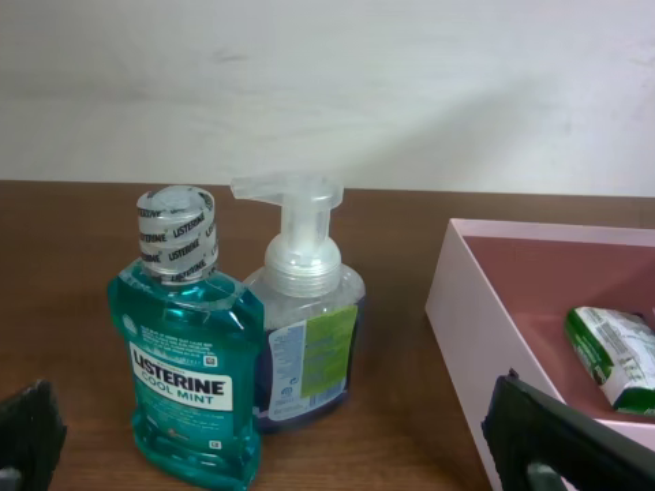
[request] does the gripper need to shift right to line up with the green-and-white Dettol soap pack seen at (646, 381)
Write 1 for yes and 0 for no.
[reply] 1
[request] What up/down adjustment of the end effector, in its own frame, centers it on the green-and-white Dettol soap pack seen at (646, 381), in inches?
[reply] Move the gripper 5.4 inches down.
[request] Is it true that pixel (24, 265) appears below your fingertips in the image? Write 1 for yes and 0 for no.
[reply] 0.
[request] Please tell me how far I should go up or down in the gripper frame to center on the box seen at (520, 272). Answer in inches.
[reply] The TCP, moving up or down in the end effector's frame to center on the box seen at (520, 272), needs to go 4.3 inches down.
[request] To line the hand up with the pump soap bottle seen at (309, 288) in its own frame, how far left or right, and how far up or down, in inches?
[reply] Move the gripper 0.7 inches right and 1.9 inches down.
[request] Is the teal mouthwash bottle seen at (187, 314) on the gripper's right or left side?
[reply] left
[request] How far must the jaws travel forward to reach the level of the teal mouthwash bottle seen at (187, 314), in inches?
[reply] 3.3 inches in the pointing direction.
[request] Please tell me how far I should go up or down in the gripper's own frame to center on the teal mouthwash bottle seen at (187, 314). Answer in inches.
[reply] It's 1.4 inches down.
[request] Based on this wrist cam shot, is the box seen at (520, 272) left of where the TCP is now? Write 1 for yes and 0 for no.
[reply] 0
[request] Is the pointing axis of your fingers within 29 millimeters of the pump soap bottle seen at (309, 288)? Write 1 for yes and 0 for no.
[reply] 0
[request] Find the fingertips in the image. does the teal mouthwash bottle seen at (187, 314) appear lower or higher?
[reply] In the image, the teal mouthwash bottle seen at (187, 314) appears higher than the fingertips.
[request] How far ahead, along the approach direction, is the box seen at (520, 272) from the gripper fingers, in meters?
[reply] 0.251 meters ahead.
